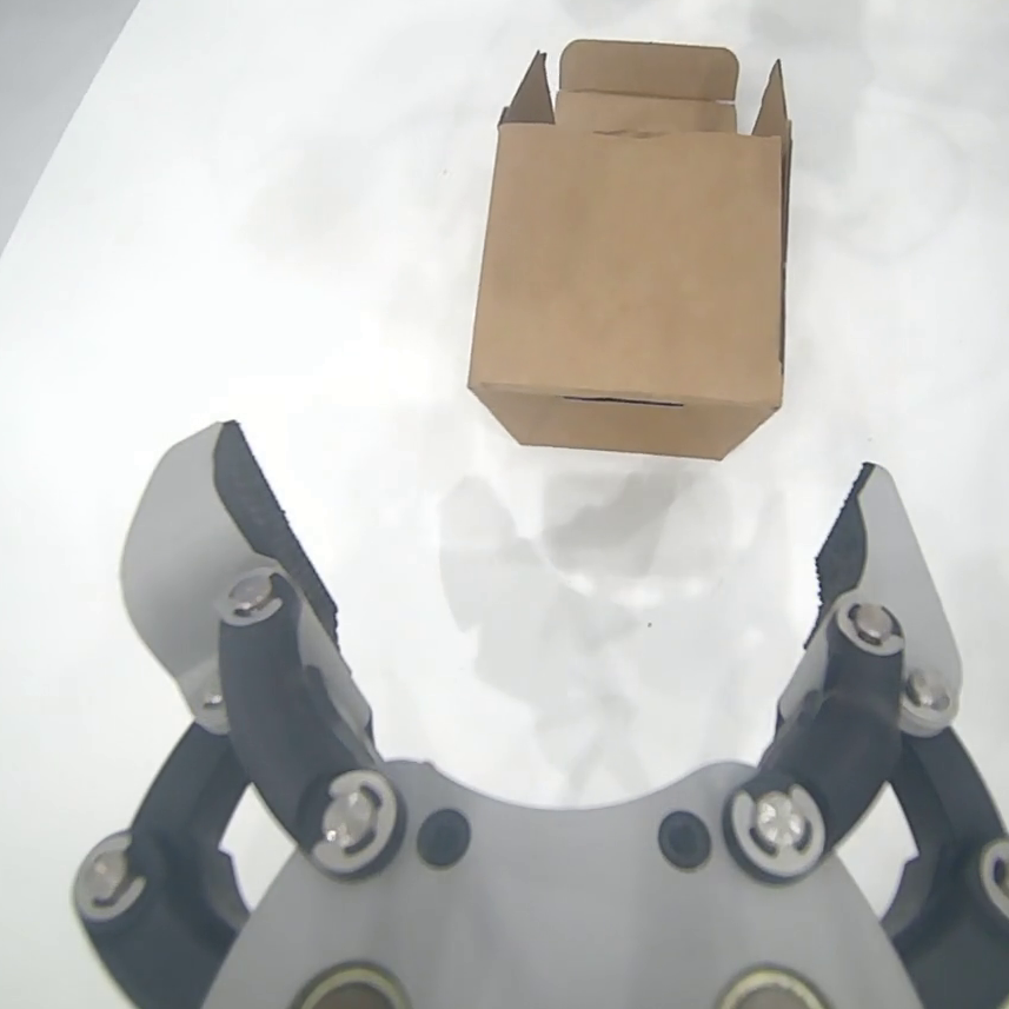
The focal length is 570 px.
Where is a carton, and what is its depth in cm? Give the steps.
Pixel: (632, 279)
Opposite edges: (485, 235), (785, 258)
Span in the image = sqrt((785 - 485)^2 + (258 - 235)^2) = 301 px
Actual span ≈ 8.1 cm
Distance = focal length * actual span / span in the image = 570 * 8.1 / 301 = 15.3 cm
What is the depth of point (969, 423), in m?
0.22
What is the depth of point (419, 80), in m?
0.26
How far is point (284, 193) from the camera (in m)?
0.26
